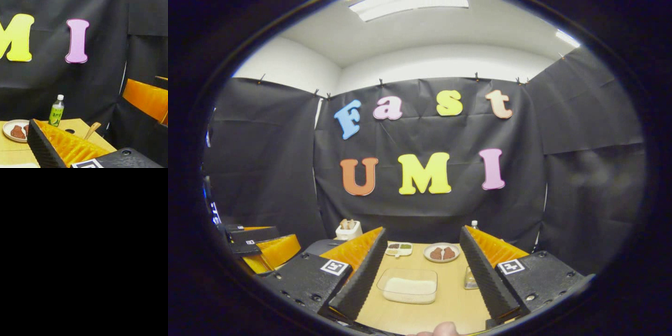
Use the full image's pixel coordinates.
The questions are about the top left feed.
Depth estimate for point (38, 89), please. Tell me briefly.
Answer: Looks like 1.043 m.
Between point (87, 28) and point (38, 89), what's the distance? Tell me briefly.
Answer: 0.506 m or so.
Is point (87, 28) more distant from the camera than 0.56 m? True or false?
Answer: true
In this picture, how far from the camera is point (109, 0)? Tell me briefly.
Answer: About 1.056 m.
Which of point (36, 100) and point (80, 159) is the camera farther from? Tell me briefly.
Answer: Probably point (36, 100).
